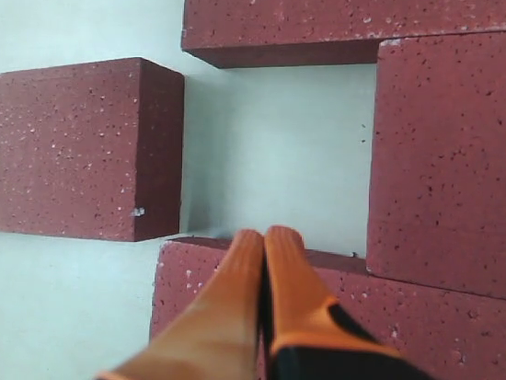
remaining stroke from fingertips to the brick at (x=78, y=142):
7.3 in
the brick at (x=78, y=142) left or right of hand:
left
